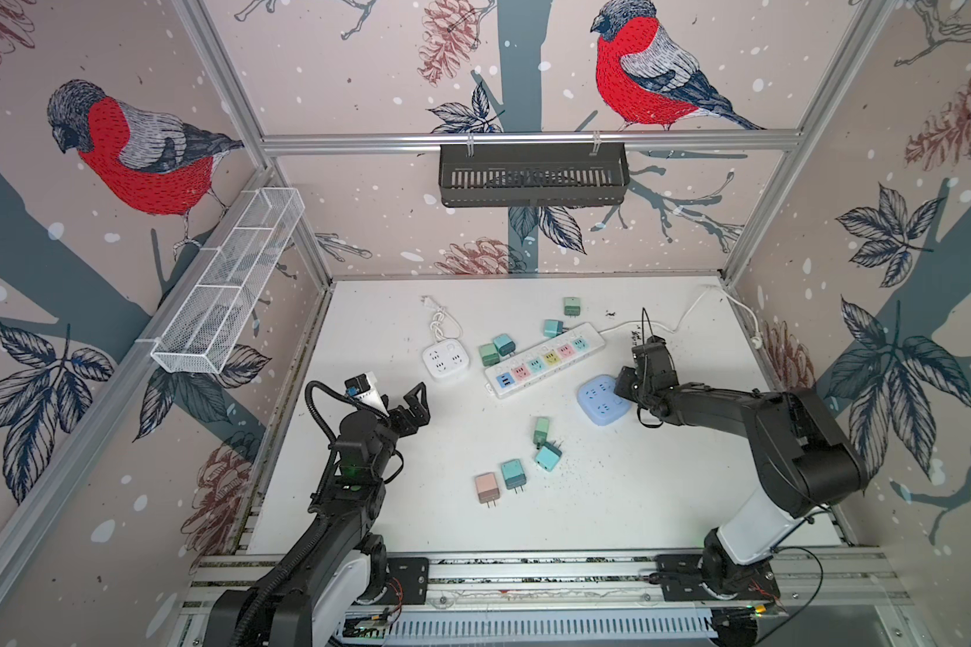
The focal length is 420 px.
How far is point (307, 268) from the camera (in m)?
1.206
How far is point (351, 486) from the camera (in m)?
0.661
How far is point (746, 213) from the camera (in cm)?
111.8
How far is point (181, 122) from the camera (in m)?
0.752
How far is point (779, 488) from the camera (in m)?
0.485
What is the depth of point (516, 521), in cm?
82.9
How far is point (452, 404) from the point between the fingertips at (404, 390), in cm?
14.9
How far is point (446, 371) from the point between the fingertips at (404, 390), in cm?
15.5
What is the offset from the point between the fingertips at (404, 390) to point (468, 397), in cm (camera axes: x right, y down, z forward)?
11.9, 3.9, 12.1
